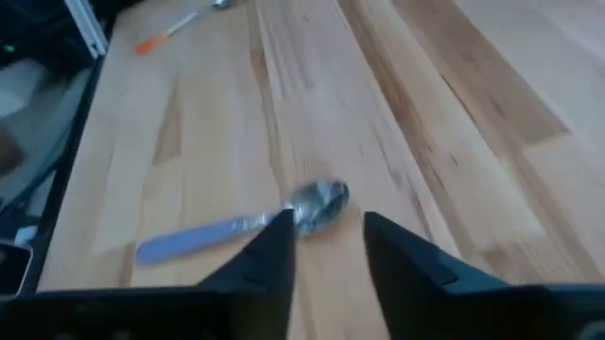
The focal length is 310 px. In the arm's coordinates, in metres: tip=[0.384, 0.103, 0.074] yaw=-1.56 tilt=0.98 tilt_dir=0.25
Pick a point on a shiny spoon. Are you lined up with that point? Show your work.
Shiny spoon: at (318, 202)
Going straight down, the gripper lands at: (375, 277)
Error right in the picture ≈ -0.028 m
Error up in the picture ≈ 0.044 m
Picture right, in the arm's axes = (cos(yaw), sin(yaw)) = (cos(-1.56), sin(-1.56)) = (0.011, -1.000)
Picture up, in the arm's axes = (-sin(yaw), cos(yaw)) = (1.000, 0.011)
Move = error right × picture right + error up × picture up = -0.028 × (0.011, -1.000) + 0.044 × (1.000, 0.011) = (0.044, 0.028) m
Target = tip + move = (0.384, 0.103) + (0.044, 0.028) = (0.428, 0.131) m
Distance to move = √(0.044² + 0.028²) = 0.052 m
Lined up (within 0.02 m)? 0.052 ≥ 0.02, so no
